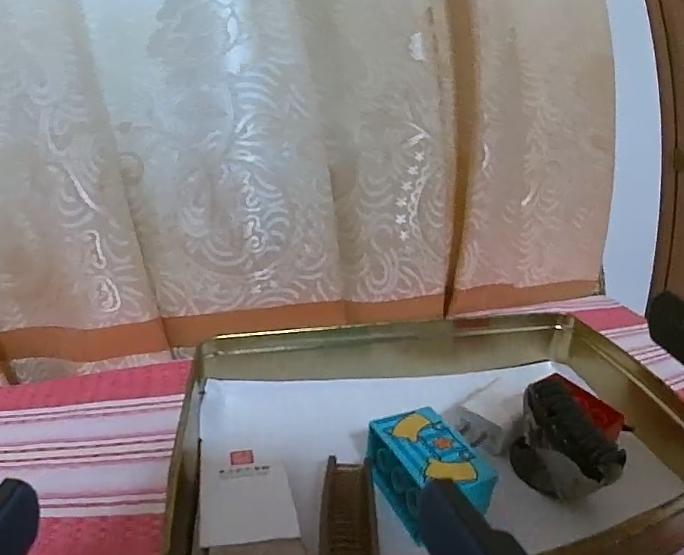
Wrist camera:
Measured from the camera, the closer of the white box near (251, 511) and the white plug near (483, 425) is the white box.
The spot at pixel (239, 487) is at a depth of 178 mm.
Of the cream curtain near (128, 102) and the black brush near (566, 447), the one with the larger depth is the cream curtain.
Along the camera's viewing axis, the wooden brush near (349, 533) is 168 mm out.
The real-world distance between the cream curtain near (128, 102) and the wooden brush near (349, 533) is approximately 320 mm.
